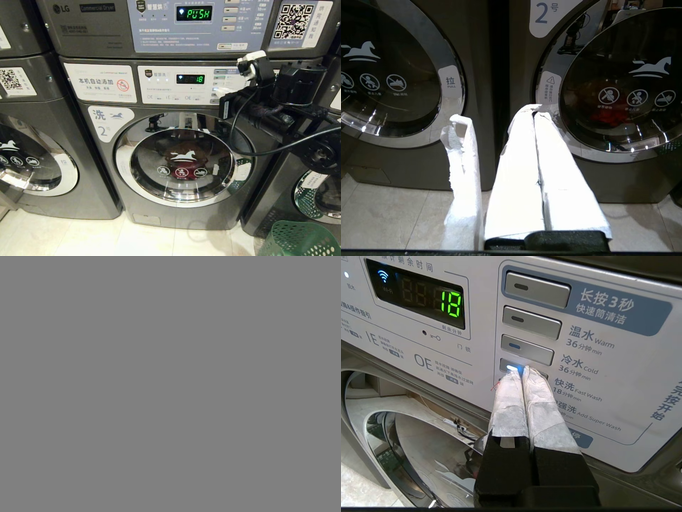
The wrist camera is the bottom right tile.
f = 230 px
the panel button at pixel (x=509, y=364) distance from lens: 13.1 cm
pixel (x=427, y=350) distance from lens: 15.6 cm
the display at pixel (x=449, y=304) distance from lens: 12.4 cm
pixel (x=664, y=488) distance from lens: 14.2 cm
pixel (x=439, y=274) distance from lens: 11.3 cm
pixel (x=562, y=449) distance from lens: 7.8 cm
